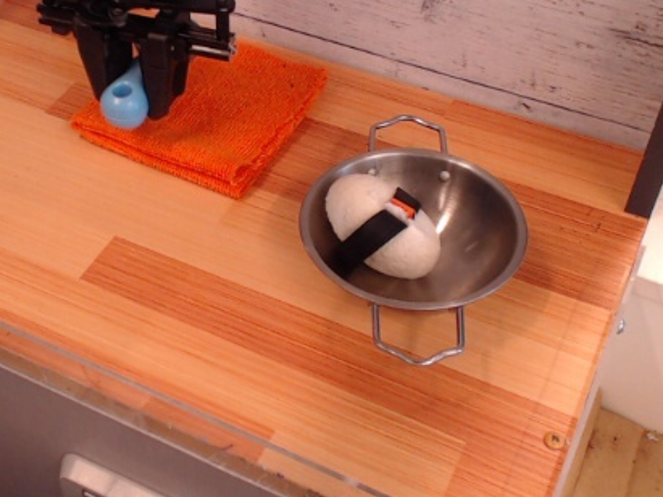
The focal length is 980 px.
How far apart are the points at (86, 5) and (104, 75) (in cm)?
3.5
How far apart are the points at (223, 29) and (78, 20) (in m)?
0.071
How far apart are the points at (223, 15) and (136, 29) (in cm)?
4.6
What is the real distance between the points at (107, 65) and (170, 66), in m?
0.040
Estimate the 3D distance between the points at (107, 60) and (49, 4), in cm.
3.9
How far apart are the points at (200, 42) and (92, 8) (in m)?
0.056
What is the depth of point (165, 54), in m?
0.459
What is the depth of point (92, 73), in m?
0.484
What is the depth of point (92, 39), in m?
0.469
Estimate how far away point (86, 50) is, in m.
0.475
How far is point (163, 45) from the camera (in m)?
0.456
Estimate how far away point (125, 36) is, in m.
0.473
